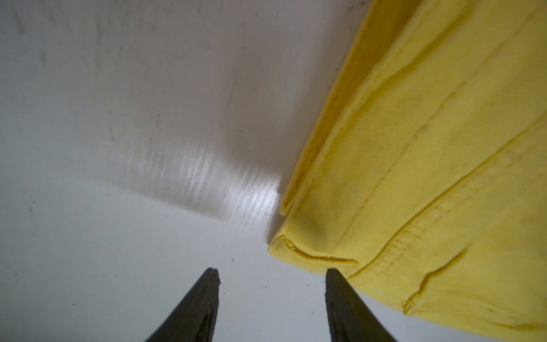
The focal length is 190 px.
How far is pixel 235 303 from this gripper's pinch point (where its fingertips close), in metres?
0.078

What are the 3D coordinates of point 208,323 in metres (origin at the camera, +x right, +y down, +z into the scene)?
(-0.028, 0.061, 0.081)

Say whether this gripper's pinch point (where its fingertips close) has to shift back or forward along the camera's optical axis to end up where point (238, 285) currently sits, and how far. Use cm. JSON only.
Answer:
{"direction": "forward", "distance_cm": 4.7}

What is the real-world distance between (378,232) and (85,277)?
18.7 cm

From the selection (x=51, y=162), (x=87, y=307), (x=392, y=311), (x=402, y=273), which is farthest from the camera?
(x=392, y=311)

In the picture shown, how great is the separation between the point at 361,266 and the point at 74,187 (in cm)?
16.7

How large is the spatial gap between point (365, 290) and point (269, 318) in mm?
84

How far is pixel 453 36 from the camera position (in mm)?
68

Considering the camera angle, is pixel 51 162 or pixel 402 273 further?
pixel 402 273

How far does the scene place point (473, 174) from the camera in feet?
0.285

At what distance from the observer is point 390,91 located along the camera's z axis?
7.7cm

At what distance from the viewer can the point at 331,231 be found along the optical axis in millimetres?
102

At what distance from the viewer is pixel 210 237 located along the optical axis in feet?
0.399

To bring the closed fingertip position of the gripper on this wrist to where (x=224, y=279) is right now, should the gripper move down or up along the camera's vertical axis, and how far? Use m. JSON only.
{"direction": "down", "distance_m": 0.023}

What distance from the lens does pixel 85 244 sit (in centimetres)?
11.6

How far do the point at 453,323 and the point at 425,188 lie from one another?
130mm

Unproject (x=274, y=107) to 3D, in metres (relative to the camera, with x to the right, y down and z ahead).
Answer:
(0.001, -0.028, 0.092)

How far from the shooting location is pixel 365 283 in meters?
0.122

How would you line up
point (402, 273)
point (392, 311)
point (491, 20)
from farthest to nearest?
1. point (392, 311)
2. point (402, 273)
3. point (491, 20)

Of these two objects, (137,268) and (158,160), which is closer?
(158,160)

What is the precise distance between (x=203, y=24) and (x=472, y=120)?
0.118 meters

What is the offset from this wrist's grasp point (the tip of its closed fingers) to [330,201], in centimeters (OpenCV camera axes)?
(3.0, -3.6, 0.2)

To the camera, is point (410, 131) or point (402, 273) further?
point (402, 273)

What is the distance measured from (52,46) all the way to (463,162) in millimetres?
183

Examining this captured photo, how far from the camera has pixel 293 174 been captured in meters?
0.105

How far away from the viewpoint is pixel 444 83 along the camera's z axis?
0.074 meters

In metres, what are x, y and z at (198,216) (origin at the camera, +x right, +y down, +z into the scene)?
(-0.044, 0.026, 0.114)
